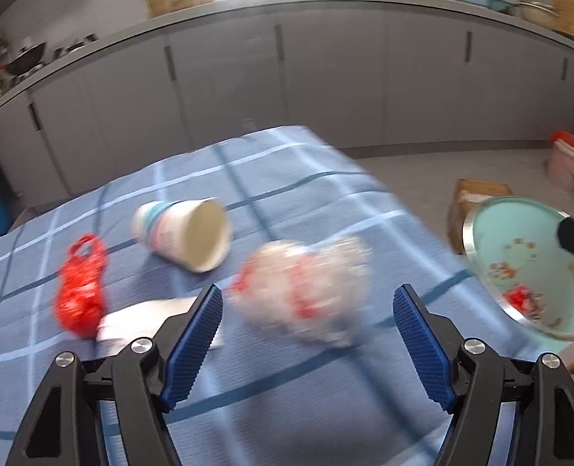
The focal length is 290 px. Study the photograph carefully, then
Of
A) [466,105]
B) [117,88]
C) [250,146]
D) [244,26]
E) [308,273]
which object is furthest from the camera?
[466,105]

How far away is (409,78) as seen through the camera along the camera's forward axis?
1.02 metres

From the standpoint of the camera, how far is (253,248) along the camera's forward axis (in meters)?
0.29

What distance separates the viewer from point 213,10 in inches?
31.37

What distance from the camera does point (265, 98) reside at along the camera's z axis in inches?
42.23

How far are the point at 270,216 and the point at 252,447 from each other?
236 mm

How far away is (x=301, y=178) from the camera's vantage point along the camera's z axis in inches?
14.61

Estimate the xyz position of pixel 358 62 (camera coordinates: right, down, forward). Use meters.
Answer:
(0.276, -0.670, 0.983)

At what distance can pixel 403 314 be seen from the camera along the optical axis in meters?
0.10

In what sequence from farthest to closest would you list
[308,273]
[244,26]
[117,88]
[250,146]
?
[117,88]
[244,26]
[250,146]
[308,273]

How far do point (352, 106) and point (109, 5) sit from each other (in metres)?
1.53

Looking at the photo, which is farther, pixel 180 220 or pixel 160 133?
pixel 160 133

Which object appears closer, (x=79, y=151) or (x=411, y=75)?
(x=411, y=75)

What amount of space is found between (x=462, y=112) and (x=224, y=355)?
4.732 feet

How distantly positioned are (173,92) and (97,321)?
41.75 inches

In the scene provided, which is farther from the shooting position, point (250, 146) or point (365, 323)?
point (250, 146)

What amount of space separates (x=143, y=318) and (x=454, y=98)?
142.0 centimetres

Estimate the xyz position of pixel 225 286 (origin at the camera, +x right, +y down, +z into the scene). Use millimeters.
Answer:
(-57, 49, 263)

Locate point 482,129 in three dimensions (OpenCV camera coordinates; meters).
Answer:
(1.008, -0.526, 1.187)

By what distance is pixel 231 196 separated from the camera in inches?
14.27

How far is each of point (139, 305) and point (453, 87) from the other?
139.5 cm

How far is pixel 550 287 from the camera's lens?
292 millimetres

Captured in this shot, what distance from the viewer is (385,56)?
0.96 metres
